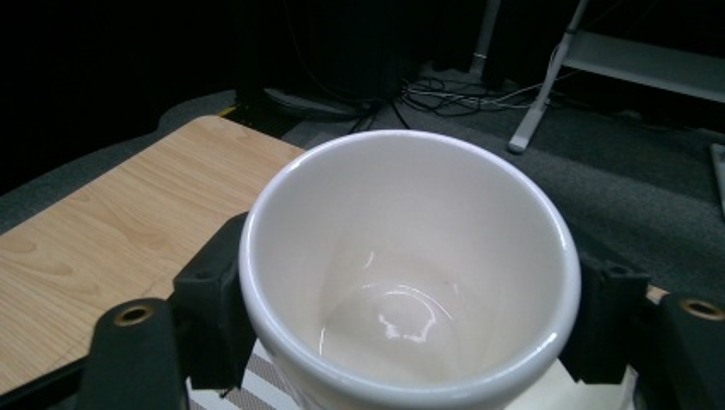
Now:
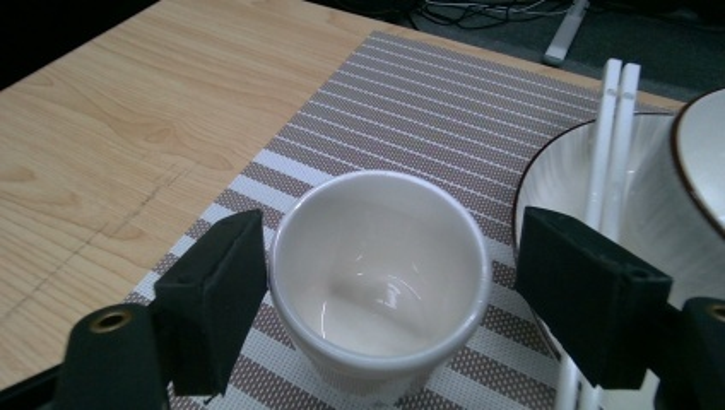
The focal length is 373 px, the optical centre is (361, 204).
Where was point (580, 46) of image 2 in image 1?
[541, 137]
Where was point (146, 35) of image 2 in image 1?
[157, 162]
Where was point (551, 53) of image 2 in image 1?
[515, 142]
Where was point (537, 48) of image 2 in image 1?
[503, 136]
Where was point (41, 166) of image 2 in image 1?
[77, 264]
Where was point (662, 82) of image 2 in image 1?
[611, 173]
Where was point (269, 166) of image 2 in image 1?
hidden
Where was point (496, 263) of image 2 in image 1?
hidden
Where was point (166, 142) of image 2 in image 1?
[163, 249]
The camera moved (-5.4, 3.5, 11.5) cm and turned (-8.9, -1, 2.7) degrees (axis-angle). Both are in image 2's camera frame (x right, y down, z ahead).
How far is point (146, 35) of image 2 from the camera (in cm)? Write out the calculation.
In image 1: (157, 162)
Lens distortion: small
Corrected for the turn = (157, 162) rotated by (8.9, 1, -2.7) degrees = (157, 112)
Disparity in y = 112 − 35 = 77 px
Pixels from centre = 112 − 204 = -92 px
Depth = (focal length × move down − pixels from centre × move ahead) / disparity = (373 × 3.5 − (-92) × 11.5) / 77 = (1305.5 − (-1058)) / 77 = 2363.5 / 77 = 30.7 cm
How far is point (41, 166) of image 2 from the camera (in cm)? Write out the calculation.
In image 1: (77, 264)
Lens distortion: small
Corrected for the turn = (77, 264) rotated by (8.9, 1, -2.7) degrees = (93, 218)
Disparity in x = 93 − 41 = 52 px
Pixels from centre = 93 − 361 = -268 px
Depth = (focal length × move right − pixels from centre × move ahead) / disparity = (373 × (-5.4) − (-268) × 11.5) / 52 = (-2014.2 − (-3082)) / 52 = 1067.8 / 52 = 20.5 cm
